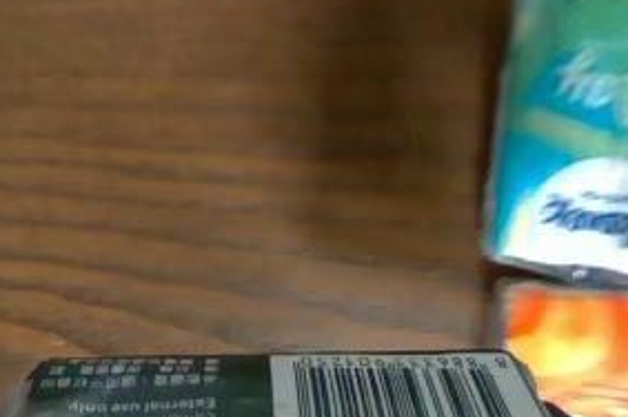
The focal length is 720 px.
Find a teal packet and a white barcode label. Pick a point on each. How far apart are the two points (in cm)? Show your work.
Teal packet: pixel (624, 74), depth ~ 16.5 cm
White barcode label: pixel (373, 411), depth ~ 7.3 cm
Offset across the image ~ 8.7 cm
Depth offset = 16.5 - 7.3 = 9.2 cm
Total distance = sqrt(offset across the image**2 + depth offset**2) = sqrt(8.7**2 + 9.2**2) = 12.7 cm
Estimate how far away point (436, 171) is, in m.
0.205
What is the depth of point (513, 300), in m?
0.174
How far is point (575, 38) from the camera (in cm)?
16.9
